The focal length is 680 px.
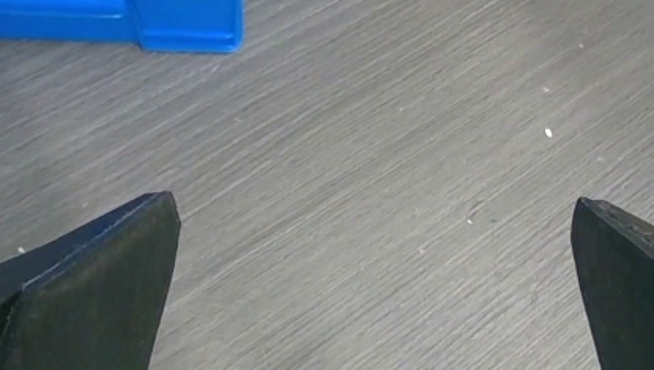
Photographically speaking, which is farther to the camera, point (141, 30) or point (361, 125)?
point (361, 125)

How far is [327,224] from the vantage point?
0.386m

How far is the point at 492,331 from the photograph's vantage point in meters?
0.385

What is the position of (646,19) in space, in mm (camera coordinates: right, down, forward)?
(225, -116, 453)

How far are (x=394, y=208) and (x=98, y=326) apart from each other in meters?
0.291

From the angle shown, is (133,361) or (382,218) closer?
(133,361)

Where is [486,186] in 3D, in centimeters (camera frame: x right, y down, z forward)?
(9.6, 0.1, 40.5)

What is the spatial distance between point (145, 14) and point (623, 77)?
0.305 meters

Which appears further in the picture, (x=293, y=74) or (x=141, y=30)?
(x=293, y=74)

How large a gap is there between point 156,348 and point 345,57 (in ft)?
0.637

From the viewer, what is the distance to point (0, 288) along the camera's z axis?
9.5 cm

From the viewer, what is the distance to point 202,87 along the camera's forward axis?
39.5 centimetres

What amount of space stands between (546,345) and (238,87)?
0.756 feet

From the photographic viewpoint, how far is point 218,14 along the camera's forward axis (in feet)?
1.183

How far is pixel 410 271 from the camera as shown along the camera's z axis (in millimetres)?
387

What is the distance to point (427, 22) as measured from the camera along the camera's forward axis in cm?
42.6

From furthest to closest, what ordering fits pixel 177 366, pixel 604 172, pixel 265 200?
1. pixel 604 172
2. pixel 265 200
3. pixel 177 366

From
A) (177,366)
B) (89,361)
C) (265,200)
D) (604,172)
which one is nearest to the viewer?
(89,361)

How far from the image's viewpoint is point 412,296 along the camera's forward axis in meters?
0.383

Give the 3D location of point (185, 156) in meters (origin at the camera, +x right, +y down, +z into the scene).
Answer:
(-0.077, -0.016, 0.384)

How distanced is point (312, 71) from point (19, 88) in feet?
0.528

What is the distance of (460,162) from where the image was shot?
16.01 inches

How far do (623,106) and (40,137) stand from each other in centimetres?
35.4
